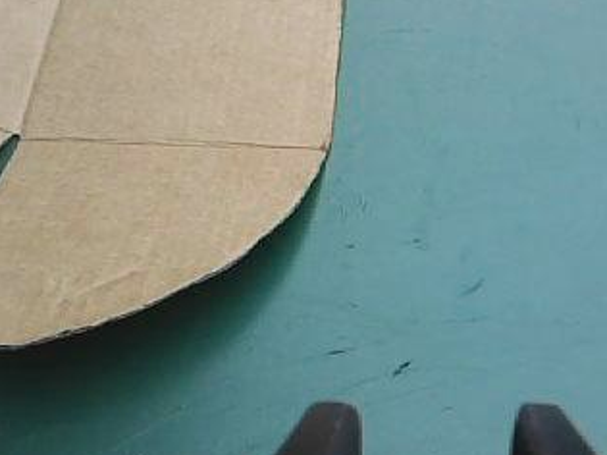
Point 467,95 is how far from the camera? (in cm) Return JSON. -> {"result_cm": 30.5}
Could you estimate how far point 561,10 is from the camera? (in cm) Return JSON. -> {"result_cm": 32.5}
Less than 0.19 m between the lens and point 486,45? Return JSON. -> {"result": false}
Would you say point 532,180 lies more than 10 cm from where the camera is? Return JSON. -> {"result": true}
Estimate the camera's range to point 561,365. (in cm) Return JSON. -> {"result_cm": 25.3}
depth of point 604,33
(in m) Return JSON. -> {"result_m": 0.317}
